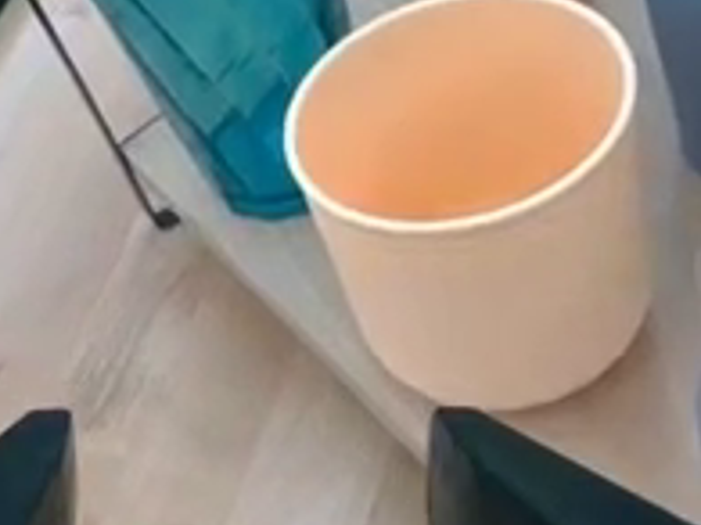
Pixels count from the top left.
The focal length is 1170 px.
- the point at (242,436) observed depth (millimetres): 409
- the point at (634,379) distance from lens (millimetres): 334
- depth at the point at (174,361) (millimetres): 441
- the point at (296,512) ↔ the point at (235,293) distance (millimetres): 103
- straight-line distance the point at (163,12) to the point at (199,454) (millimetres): 159
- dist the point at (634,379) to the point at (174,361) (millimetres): 179
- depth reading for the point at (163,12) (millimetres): 336
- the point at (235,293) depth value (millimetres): 455
